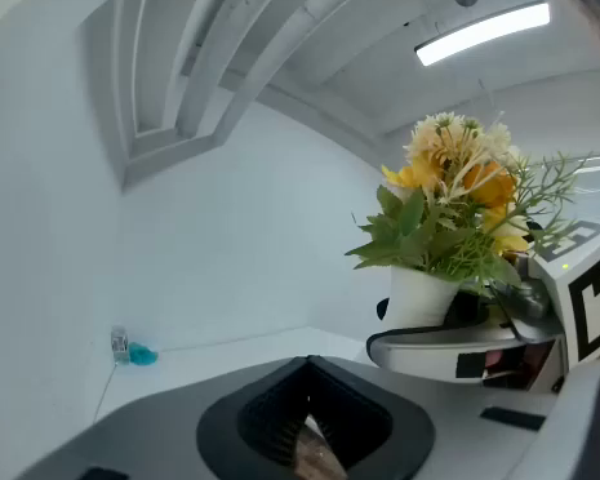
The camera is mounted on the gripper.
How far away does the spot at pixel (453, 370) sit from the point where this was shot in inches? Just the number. 3.7
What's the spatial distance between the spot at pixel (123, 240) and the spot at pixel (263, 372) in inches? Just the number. 20.9
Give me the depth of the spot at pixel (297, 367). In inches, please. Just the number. 2.6
